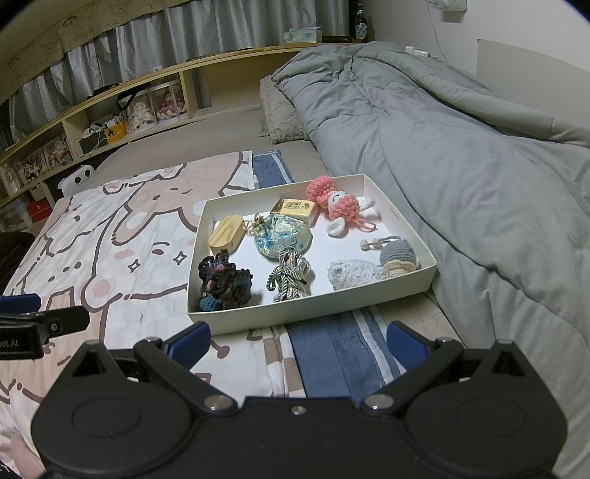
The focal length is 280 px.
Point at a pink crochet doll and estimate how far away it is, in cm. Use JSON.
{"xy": [337, 206], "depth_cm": 44.4}
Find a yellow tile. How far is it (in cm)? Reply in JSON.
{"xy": [294, 208], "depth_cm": 47.6}
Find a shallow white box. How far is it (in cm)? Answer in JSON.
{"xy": [295, 313], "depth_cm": 32.0}
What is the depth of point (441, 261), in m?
0.327
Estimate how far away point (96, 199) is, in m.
0.655
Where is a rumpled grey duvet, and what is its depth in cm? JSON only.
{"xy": [461, 147], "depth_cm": 37.9}
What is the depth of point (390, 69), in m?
0.703
